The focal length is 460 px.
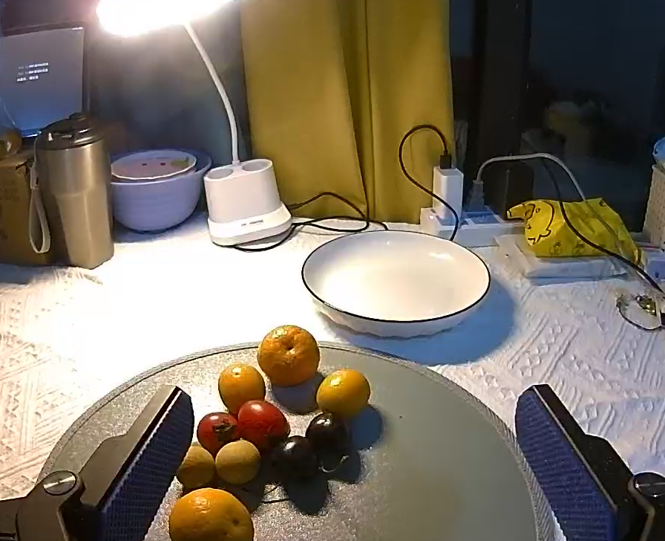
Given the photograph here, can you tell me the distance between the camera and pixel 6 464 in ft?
0.784

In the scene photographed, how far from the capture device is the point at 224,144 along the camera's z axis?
566mm

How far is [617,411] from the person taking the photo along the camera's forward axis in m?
0.280

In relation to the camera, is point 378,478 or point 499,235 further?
point 499,235

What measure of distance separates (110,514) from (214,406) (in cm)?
24.9

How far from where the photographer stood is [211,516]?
190 mm

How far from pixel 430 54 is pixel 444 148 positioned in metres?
0.120

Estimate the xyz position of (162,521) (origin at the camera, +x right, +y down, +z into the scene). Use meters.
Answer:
(-0.098, 0.143, 0.220)

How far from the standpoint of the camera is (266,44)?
19.75 inches

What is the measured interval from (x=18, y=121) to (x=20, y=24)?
16.4 centimetres

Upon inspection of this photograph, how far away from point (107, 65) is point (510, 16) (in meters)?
0.573

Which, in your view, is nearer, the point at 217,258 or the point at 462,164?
the point at 217,258

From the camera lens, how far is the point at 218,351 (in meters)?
0.364

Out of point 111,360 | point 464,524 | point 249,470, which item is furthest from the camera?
point 111,360

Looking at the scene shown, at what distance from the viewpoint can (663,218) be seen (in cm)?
43.1

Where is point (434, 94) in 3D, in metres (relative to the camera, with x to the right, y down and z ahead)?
(0.117, -0.204, 0.494)

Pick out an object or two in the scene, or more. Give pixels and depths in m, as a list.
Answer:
- round grey mat (404, 519): 0.226 m
- lit desk lamp (241, 206): 0.568 m
- power strip (470, 222): 0.535 m
- empty white bowl (395, 282): 0.454 m

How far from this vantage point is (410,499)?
23.7 centimetres
